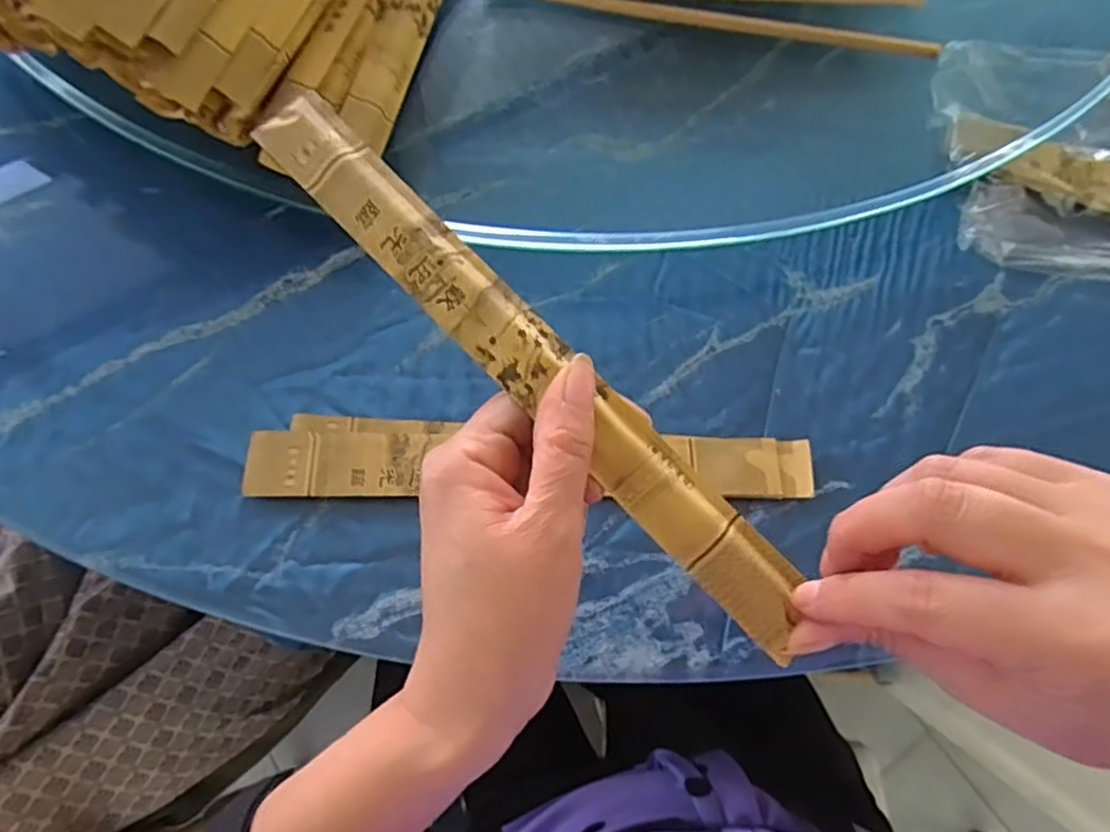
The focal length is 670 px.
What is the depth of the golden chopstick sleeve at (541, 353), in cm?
23.7
